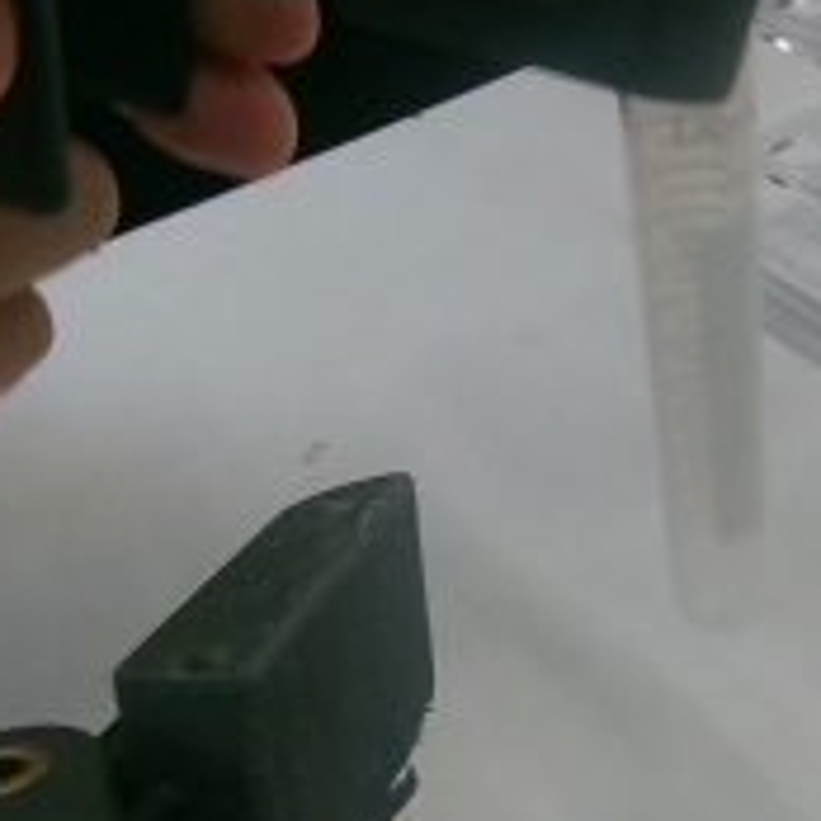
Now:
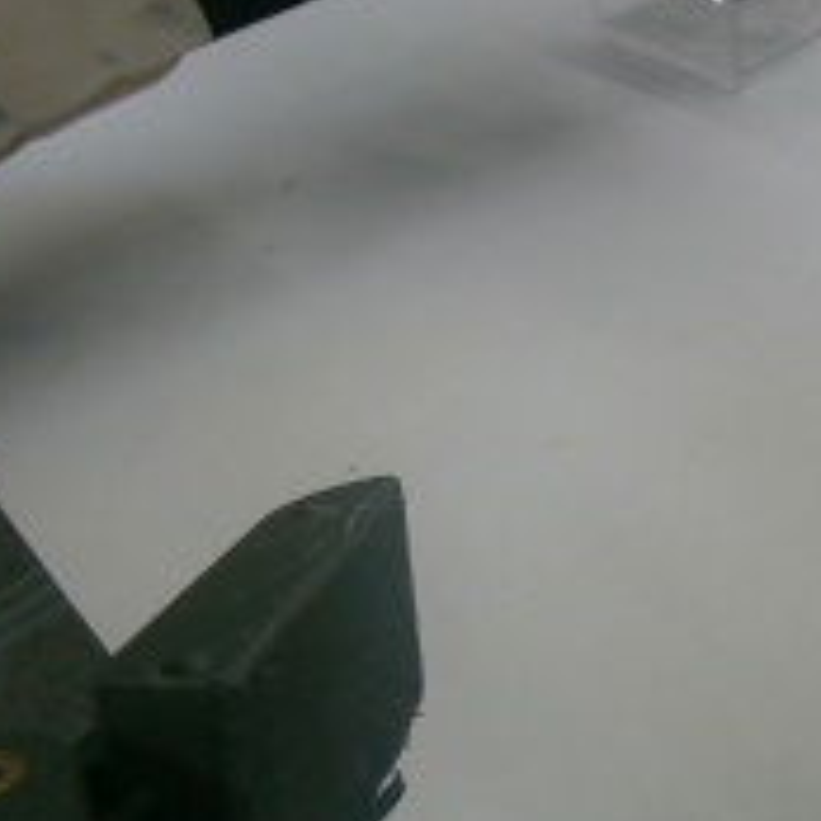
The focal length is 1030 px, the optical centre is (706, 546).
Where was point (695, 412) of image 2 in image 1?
out of view
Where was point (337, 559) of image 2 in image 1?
on the gripper
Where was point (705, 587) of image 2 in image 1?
out of view
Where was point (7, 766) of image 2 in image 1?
on the gripper
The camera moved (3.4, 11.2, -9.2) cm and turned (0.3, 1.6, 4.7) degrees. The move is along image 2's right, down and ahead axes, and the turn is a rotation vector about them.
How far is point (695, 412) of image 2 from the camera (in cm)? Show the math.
In image 1: out of view, so can't triangulate
Estimated depth ≈ 25.1 cm
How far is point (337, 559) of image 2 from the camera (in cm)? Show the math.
In image 1: it moves with the camera, so can't triangulate
Estimated depth ≈ 8.5 cm
